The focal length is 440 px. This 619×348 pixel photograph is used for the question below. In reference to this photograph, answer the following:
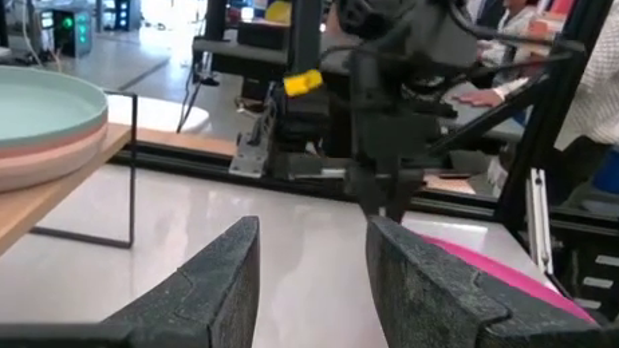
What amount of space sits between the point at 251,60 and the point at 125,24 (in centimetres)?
400.2

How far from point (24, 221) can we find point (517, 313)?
28.7cm

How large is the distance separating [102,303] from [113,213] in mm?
171

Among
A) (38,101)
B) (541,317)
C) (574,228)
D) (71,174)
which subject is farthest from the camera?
(574,228)

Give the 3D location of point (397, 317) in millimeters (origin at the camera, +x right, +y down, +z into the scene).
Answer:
(17, 29, 89)

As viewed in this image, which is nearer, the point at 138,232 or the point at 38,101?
the point at 38,101

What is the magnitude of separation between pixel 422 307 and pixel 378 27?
372 mm

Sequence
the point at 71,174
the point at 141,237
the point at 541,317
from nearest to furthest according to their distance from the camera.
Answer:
the point at 541,317
the point at 71,174
the point at 141,237

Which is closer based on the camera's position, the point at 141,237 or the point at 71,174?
the point at 71,174

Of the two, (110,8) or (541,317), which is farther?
(110,8)

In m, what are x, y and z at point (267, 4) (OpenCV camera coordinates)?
(-0.120, -0.475, 1.201)

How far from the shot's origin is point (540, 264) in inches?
24.43

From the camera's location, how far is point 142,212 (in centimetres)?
56.8

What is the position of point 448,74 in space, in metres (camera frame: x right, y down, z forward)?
(0.111, -0.081, 0.359)

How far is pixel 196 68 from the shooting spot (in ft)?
3.518

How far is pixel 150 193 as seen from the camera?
618mm

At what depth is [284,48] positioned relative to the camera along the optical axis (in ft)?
3.410

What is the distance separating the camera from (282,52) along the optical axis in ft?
3.328

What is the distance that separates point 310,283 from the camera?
49.7 centimetres

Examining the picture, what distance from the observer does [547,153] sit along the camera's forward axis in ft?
2.251

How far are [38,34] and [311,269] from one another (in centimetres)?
394.8

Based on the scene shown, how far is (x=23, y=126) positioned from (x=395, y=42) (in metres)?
0.316

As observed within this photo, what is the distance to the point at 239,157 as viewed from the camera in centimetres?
74.0
